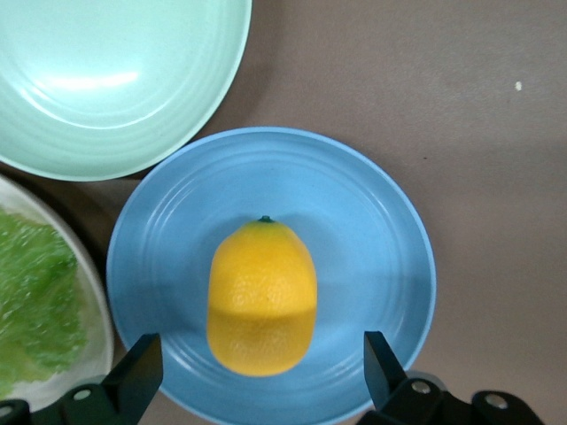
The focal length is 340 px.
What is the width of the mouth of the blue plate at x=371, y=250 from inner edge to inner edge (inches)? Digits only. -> 7.1
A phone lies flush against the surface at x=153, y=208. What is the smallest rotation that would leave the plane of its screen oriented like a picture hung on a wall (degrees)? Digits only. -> 63
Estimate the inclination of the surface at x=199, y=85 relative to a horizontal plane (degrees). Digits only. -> 25
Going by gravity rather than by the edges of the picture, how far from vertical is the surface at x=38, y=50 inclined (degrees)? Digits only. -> 86
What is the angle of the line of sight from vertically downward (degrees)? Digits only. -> 13
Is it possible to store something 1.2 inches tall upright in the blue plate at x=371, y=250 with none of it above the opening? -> No.
